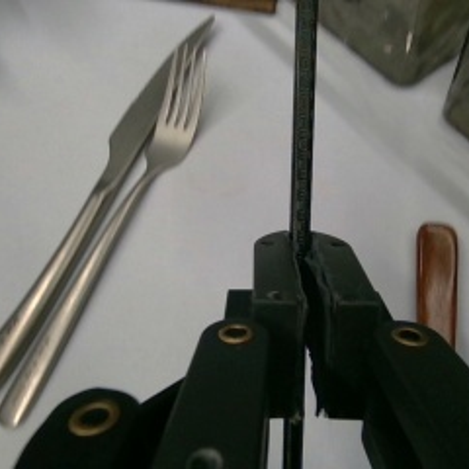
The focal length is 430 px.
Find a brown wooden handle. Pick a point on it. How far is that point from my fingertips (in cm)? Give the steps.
Where the fingertips would meet: pixel (289, 259), depth ~ 11.2 cm
Brown wooden handle: pixel (436, 235), depth ~ 17.1 cm
Ahead = object depth - fingertip depth = 17.1 - 11.2 = 5.9 cm
Right of the fingertips ~ 6.4 cm
Down from the fingertips ~ -0.6 cm
Distance = sqrt(ahead**2 + right**2 + down**2) = sqrt(5.9**2 + 6.4**2 + (-0.6)**2) = 8.7 cm
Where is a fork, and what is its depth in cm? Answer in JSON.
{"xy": [176, 124], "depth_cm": 22.3}
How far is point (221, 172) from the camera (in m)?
0.21
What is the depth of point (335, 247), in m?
0.09
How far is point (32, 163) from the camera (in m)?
0.23
